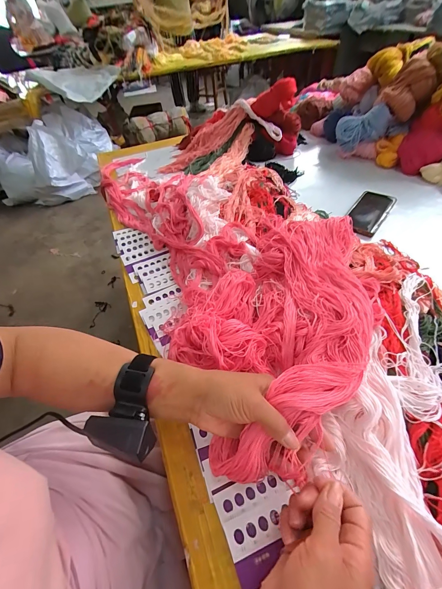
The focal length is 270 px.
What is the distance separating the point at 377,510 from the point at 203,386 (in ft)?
0.680

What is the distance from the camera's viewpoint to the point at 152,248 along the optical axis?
0.583 meters

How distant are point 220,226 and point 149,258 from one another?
0.536ft

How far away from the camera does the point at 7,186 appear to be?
213.9 cm

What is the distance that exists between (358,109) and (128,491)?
3.607ft

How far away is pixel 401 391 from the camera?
1.021 feet

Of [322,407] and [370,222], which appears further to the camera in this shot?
[370,222]

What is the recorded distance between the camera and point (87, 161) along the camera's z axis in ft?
6.708

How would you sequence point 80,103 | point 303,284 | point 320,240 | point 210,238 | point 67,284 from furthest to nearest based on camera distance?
point 80,103
point 67,284
point 210,238
point 320,240
point 303,284

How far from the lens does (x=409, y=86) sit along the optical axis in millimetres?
686

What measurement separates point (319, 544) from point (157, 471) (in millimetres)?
248

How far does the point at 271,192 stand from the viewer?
2.084 feet

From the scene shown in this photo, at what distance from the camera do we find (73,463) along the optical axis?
1.114 feet

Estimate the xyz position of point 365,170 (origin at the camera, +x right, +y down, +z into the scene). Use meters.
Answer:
(0.416, -0.358, 0.772)

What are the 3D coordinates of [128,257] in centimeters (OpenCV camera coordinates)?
(-19.8, -8.0, 57.2)

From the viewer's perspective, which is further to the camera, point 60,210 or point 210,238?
point 60,210

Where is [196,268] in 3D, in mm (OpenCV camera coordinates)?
(-45, -49, 494)

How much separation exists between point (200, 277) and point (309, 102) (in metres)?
0.863

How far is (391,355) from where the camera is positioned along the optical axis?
335 millimetres

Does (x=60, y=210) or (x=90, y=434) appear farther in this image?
(x=60, y=210)

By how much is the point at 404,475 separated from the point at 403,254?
405 millimetres

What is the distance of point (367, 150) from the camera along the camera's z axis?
0.786 meters

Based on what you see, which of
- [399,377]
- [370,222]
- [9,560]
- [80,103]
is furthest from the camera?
[80,103]
